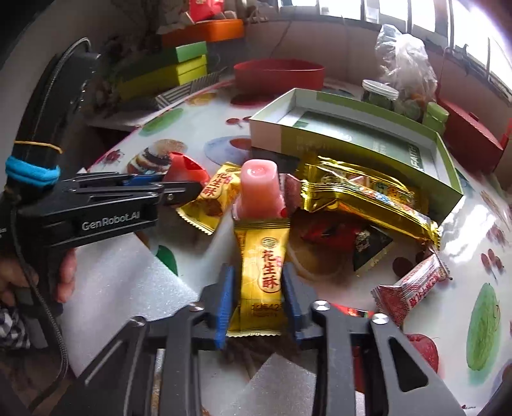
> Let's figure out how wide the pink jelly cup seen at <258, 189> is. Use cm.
approximately 2.8 cm
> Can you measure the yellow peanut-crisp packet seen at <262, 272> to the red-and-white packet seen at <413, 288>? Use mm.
approximately 100 mm
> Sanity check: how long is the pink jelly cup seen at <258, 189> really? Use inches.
approximately 1.7 in
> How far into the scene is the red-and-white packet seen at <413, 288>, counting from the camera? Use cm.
approximately 9.0 cm
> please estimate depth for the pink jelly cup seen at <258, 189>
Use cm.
approximately 12.9 cm
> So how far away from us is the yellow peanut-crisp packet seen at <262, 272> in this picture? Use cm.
approximately 11.1 cm
